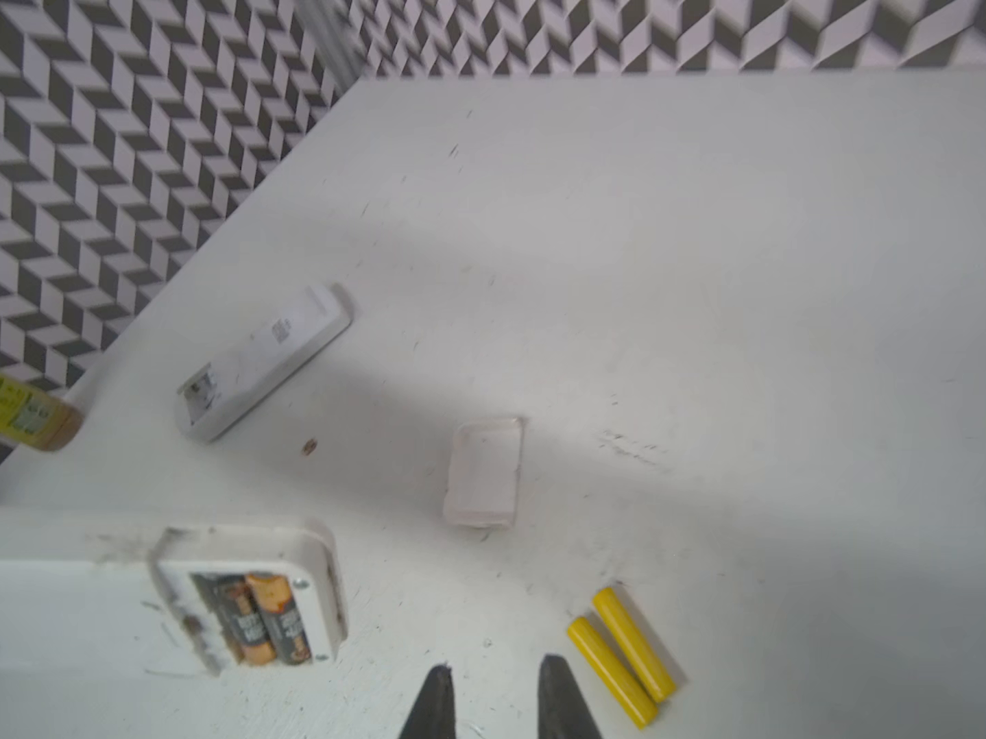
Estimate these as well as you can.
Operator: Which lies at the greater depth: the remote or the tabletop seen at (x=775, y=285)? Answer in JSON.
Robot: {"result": "tabletop"}
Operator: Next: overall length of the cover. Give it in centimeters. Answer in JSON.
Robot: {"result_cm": 6.1}
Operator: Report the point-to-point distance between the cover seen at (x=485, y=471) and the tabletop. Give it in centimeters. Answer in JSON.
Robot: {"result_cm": 18.3}
